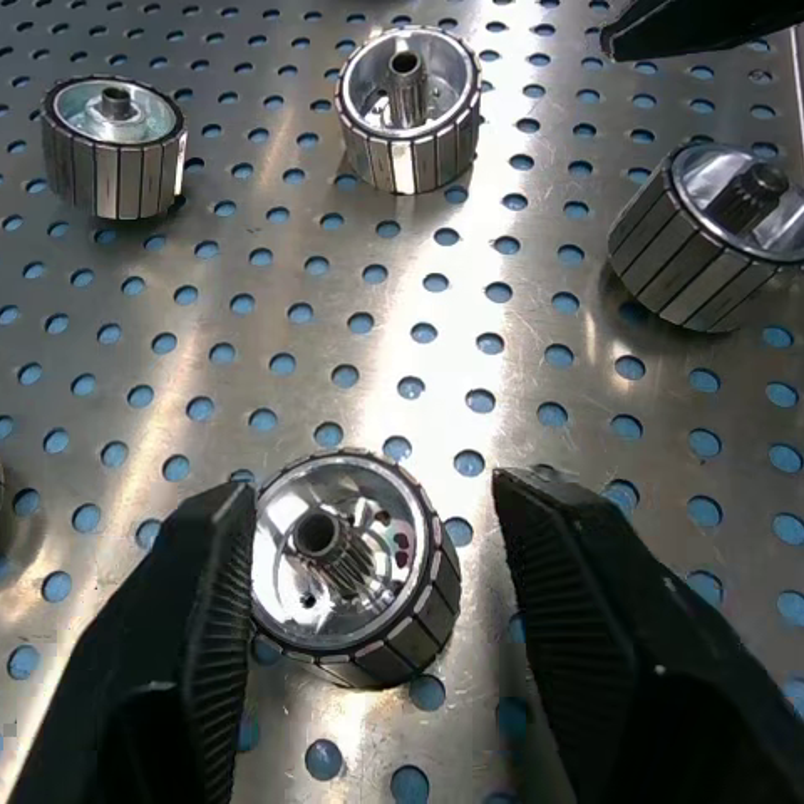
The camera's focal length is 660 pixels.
Which side edge, left or right, would the ribbed roller @ (116, 134) leave the frame through if it took the shortest horizontal path out? -> Left.
To touch the shiny metal roller @ (406, 96) and then the ribbed roller @ (116, 134), should the gripper travel to the left or right? -> Left.
